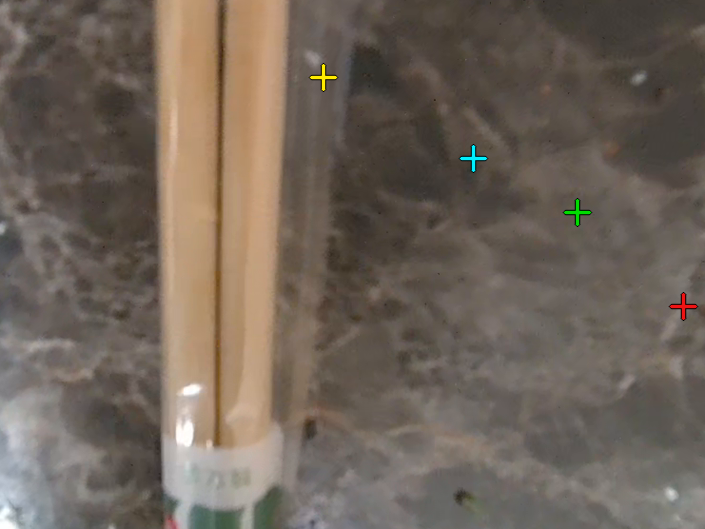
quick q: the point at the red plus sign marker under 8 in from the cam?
yes

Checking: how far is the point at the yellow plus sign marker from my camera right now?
approximately 3.0 in

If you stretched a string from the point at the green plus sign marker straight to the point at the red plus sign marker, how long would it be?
approximately 0.8 in

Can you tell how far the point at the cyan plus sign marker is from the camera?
approximately 3.3 in

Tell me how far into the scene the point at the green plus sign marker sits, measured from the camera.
approximately 3.5 in

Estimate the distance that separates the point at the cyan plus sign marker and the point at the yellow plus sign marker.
approximately 0.8 in

